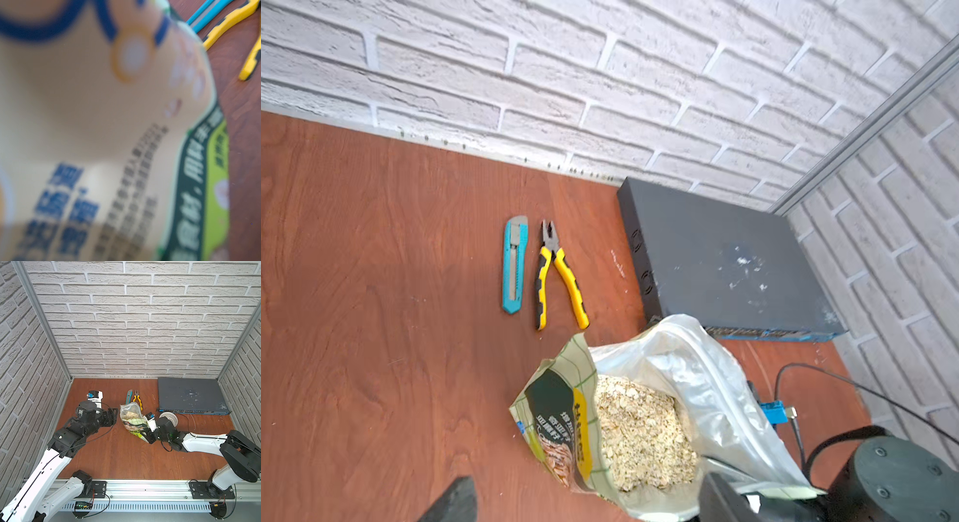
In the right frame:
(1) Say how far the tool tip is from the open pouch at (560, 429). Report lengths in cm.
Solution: 14.4 centimetres.
